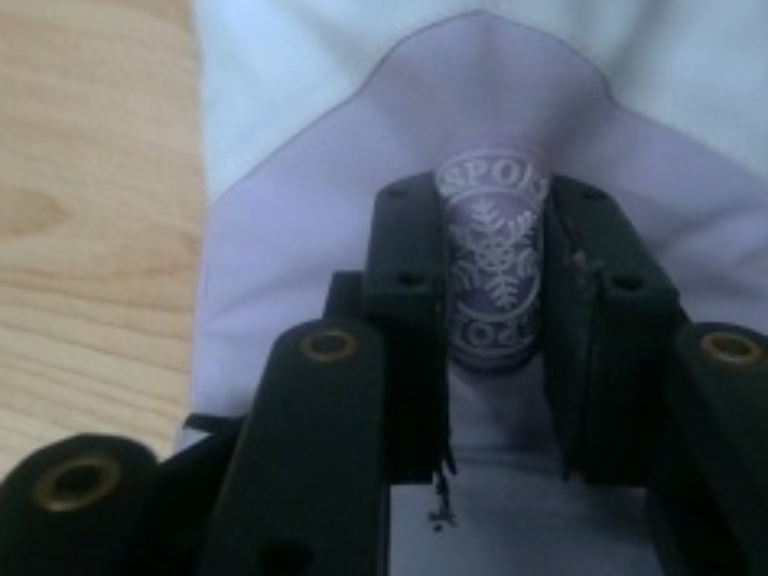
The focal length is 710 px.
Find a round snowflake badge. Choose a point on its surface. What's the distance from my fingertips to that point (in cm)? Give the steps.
Where the fingertips would meet: at (474, 245), depth ≈ 11.2 cm
Round snowflake badge: at (489, 268), depth ≈ 8.9 cm
Ahead = object depth - fingertip depth = 8.9 - 11.2 = -2.3 cm
Right of the fingertips ≈ 0.0 cm
Down from the fingertips ≈ 0.1 cm
Total distance = √(ahead² + right² + down²) = √((-2.3)² + 0.0² + 0.1²) = 2.3 cm
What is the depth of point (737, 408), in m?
0.062
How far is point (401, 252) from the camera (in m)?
0.078
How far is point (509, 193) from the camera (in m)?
0.088
